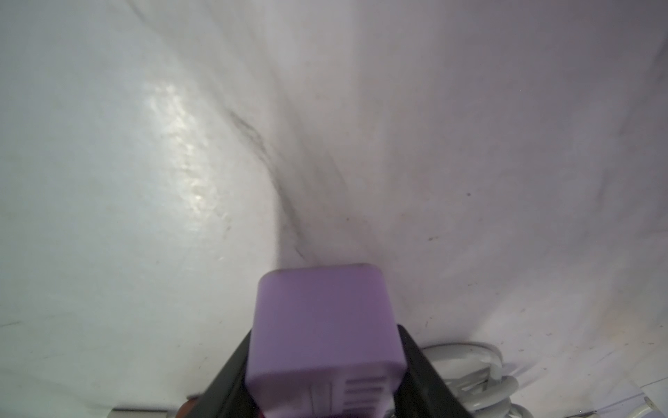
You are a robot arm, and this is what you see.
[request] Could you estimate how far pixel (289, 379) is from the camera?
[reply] 2.6 inches.
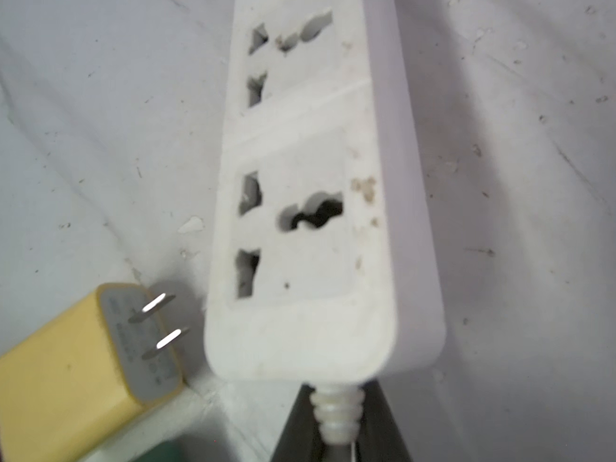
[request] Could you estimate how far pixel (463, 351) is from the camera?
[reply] 4.1 inches.
